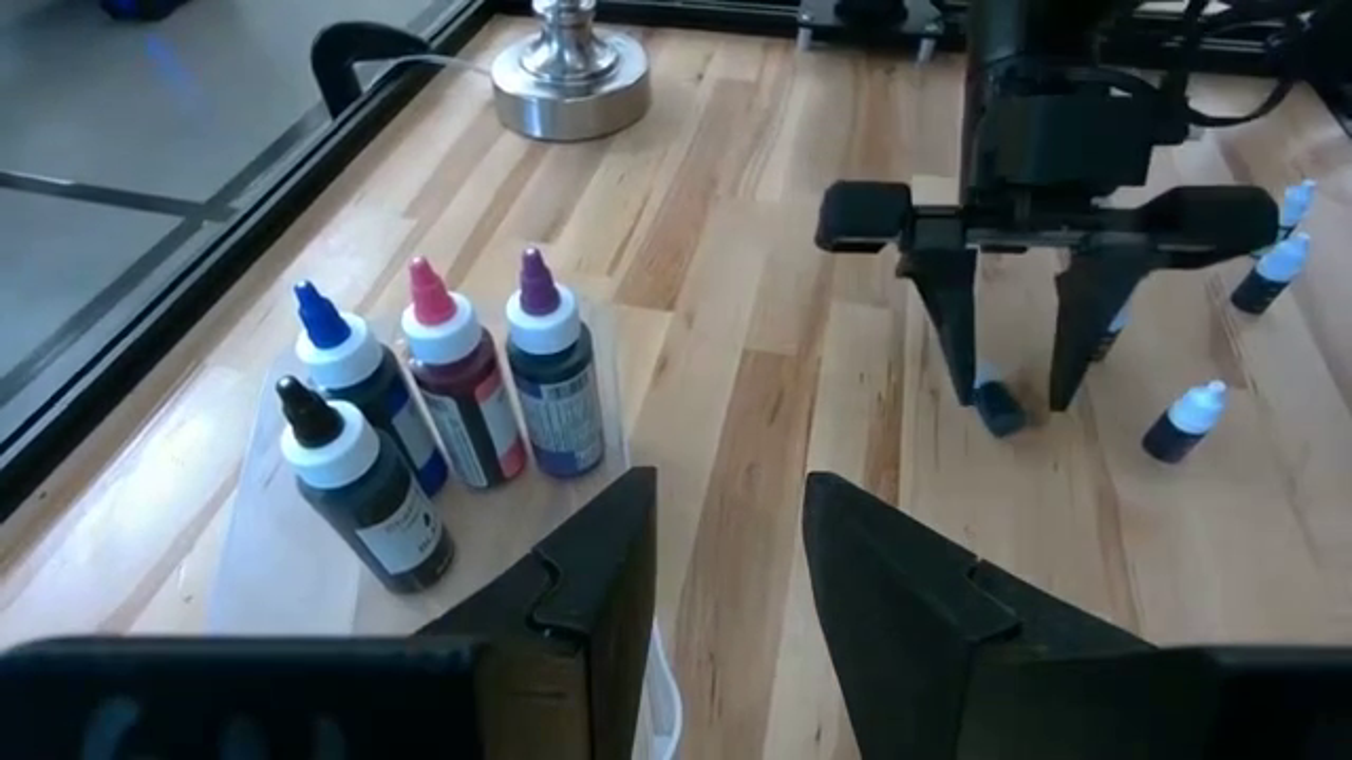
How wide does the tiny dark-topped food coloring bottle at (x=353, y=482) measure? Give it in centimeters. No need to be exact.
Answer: 3 cm
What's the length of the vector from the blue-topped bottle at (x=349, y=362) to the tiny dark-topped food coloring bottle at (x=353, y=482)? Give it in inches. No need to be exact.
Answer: 2 in
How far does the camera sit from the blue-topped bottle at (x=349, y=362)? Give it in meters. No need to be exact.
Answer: 0.26 m
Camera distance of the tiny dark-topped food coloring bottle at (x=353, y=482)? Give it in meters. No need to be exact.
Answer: 0.24 m
